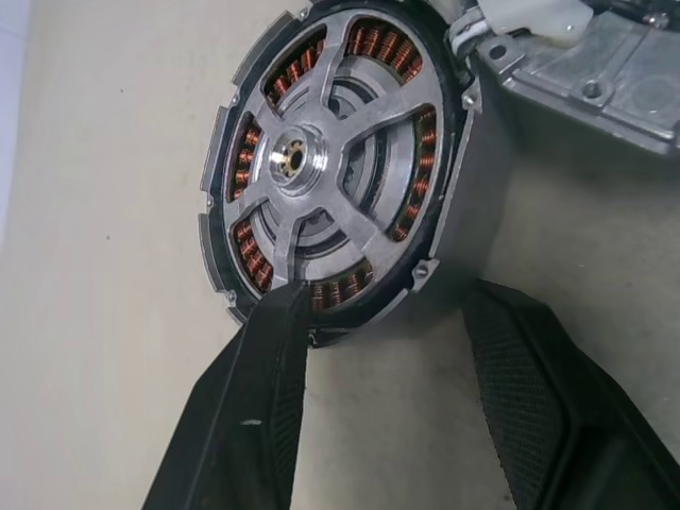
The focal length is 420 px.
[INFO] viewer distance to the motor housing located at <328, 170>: 10cm
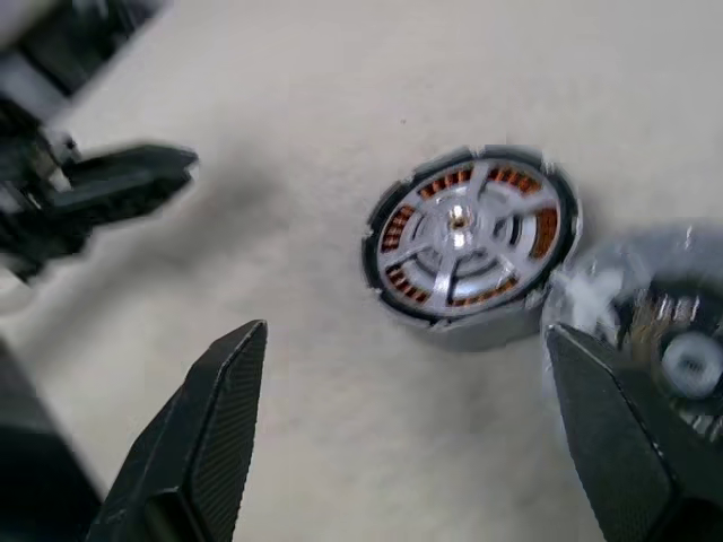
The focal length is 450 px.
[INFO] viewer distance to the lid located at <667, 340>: 12cm
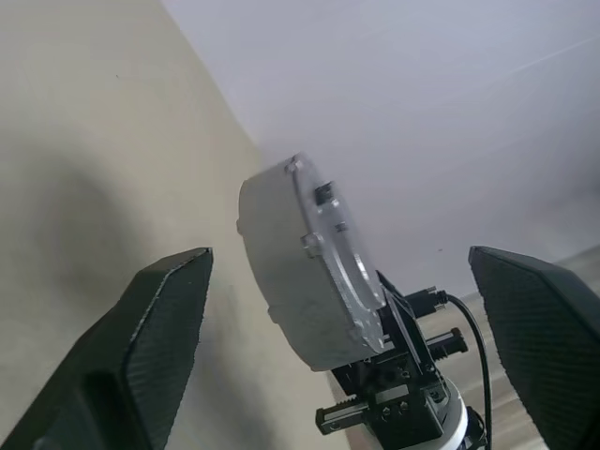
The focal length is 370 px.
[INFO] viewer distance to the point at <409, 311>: 20cm
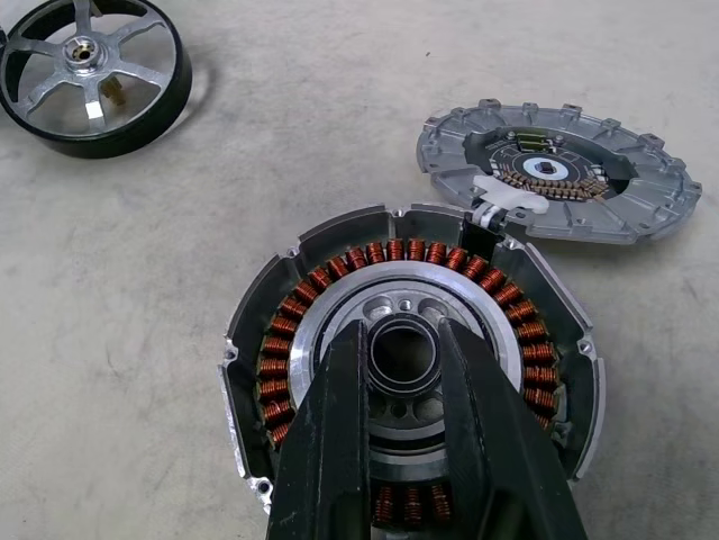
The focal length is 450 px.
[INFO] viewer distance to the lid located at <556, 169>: 13cm
